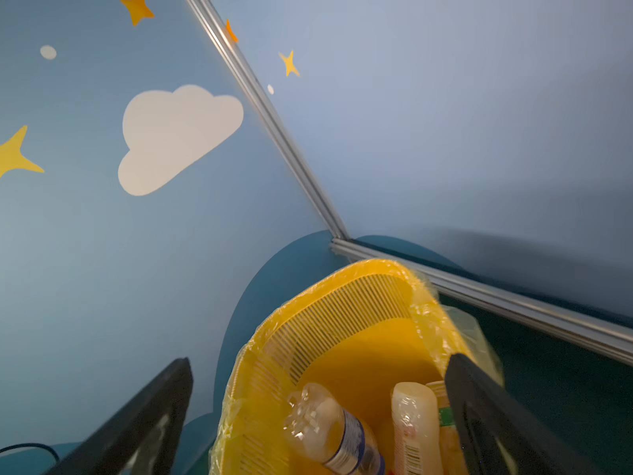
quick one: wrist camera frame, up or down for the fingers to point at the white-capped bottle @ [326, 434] down
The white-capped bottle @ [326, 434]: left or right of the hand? right
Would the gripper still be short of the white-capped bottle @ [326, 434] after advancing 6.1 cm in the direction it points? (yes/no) yes
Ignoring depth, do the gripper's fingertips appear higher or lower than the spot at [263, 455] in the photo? higher
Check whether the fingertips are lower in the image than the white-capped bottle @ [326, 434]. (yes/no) no
